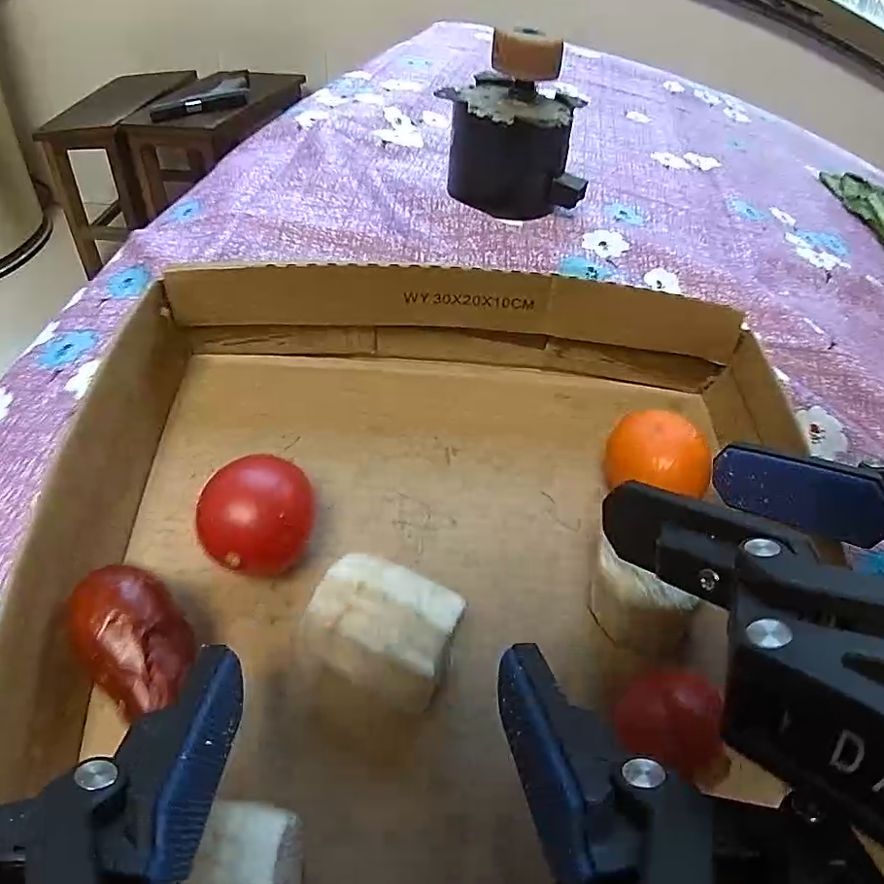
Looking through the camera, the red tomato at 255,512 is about 14 centimeters away.
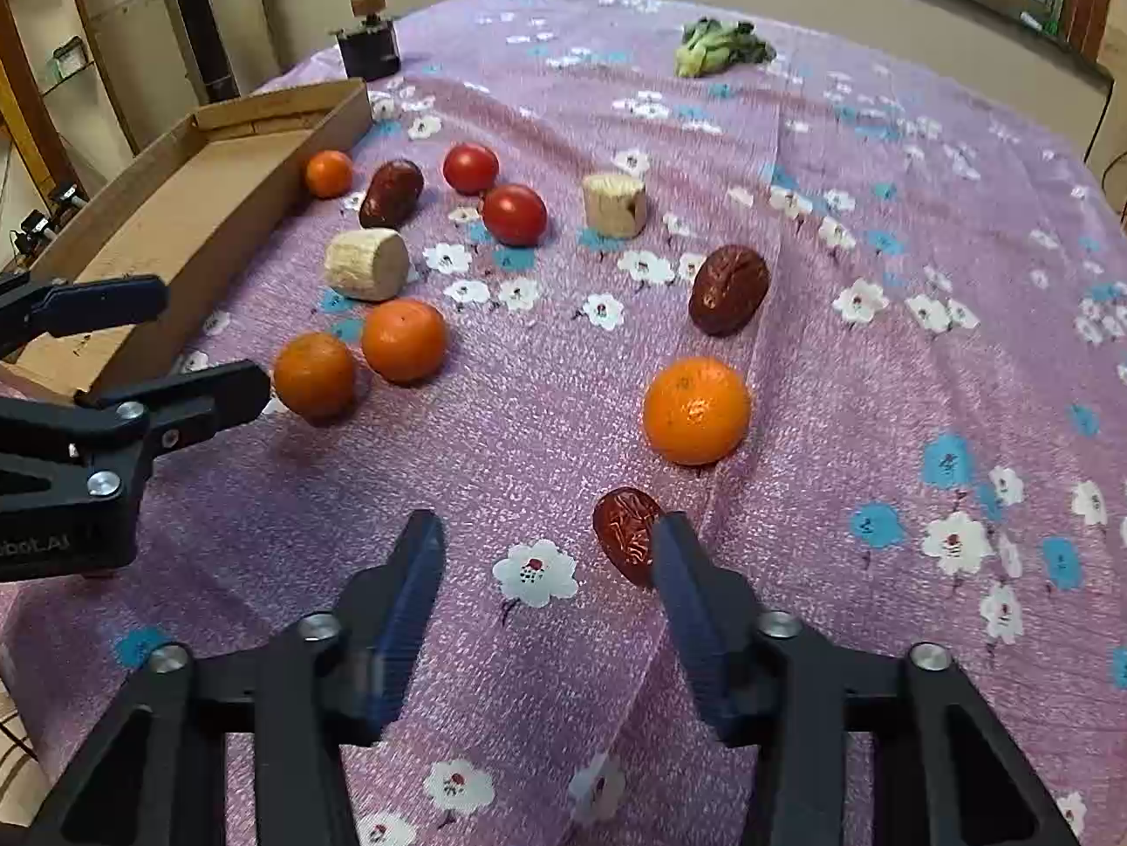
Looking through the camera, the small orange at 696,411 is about 16 centimeters away.
